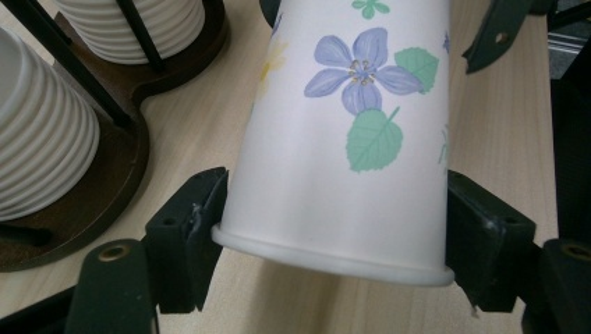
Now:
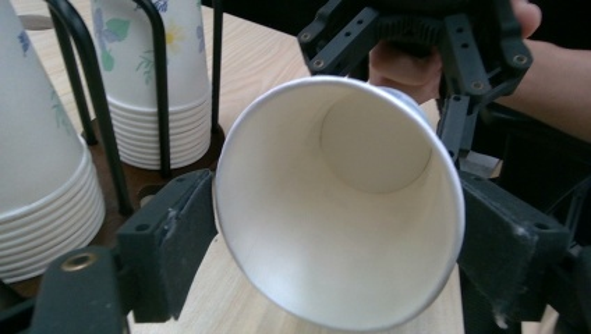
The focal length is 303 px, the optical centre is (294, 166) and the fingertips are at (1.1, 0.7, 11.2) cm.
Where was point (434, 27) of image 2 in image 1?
out of view
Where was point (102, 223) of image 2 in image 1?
[98, 140]
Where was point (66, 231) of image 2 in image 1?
[50, 158]
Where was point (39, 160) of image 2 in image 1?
out of view
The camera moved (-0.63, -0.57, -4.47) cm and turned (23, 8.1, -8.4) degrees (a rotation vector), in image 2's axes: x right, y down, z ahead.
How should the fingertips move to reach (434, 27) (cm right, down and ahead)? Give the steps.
Match in image 1: out of view, so can't triangulate
Estimated depth ≈ 15.4 cm
Right of the camera ≈ 7.2 cm
Down from the camera ≈ -7.2 cm
From the fingertips = (right, down, depth) - fingertips = (7.2, -7.2, 15.4) - (1.1, 0.7, 11.2) = (6.1, -7.9, 4.2) cm
Between the fingers? no
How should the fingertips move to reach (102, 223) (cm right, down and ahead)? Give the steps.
Match in image 1: (98, 140)
Lens distortion: small
Without the rotation = (98, 140) rotated by (-23, -8.1, 8.4) degrees = (21, 232)
Shift in x = 21 - 102 = -81 px
Pixels from centre = 21 - 294 = -273 px
Depth = (focal length × move right - pixels from centre × move ahead) / shift = (303 × (-0.63) - (-273) × (-4.47)) / (-81) = (-190.89 - 1220.31) / (-81) = -1411.2 / (-81) = 17.4 cm
Right of the camera = (x - centre x) × depth / focal length = (102 - 294) × 17.4 / 303 = -11.0 cm
Down from the camera = (y - centre y) × depth / focal length = (223 - 166) × 17.4 / 303 = 3.3 cm
From the fingertips = (right, down, depth) - fingertips = (-11.0, 3.3, 17.4) - (1.1, 0.7, 11.2) = (-12.1, 2.6, 6.2) cm
Between the fingers? no
